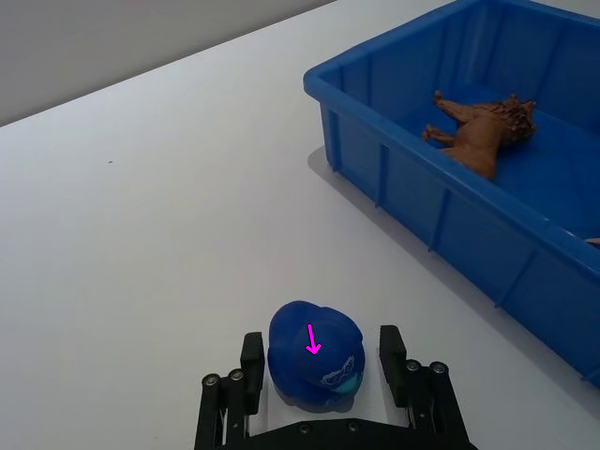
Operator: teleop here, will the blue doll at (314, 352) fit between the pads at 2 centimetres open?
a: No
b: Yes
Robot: a
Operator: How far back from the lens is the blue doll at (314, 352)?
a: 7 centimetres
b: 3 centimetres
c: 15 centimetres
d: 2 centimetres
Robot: c
